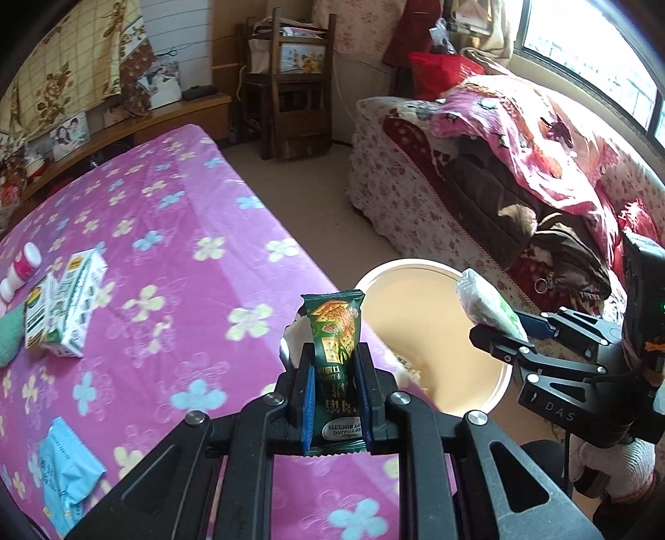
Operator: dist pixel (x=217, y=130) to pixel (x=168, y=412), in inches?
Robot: ~57.5in
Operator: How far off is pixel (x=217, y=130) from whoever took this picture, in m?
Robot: ~1.126m
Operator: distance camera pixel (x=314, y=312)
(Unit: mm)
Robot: ~123mm
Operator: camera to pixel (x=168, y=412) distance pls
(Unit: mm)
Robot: ~150mm
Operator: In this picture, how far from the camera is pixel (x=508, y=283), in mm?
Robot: ~515mm
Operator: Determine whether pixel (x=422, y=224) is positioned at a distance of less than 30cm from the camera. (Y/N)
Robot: N
